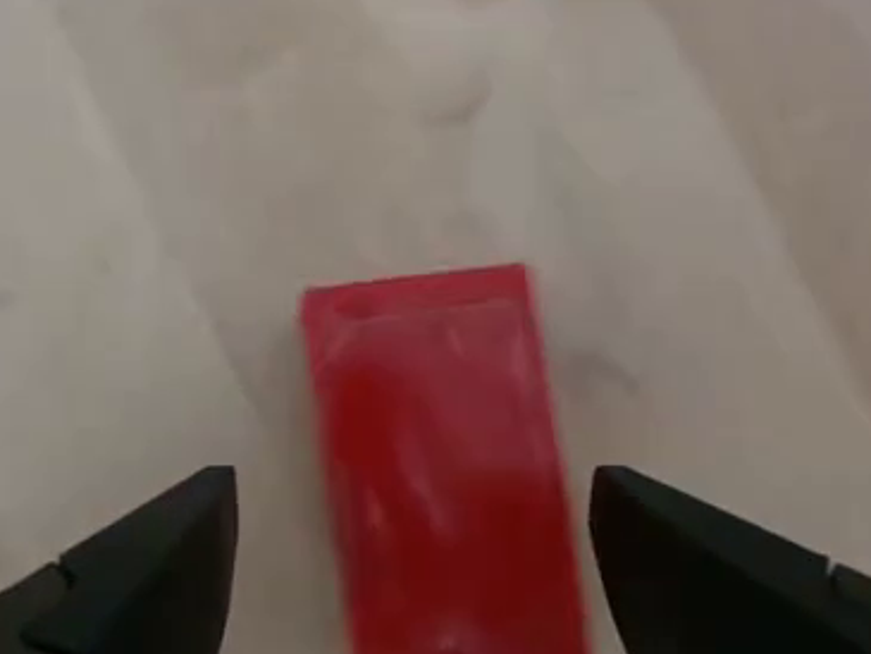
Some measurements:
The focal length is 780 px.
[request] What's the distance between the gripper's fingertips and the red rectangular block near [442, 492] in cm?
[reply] ~0.4 centimetres
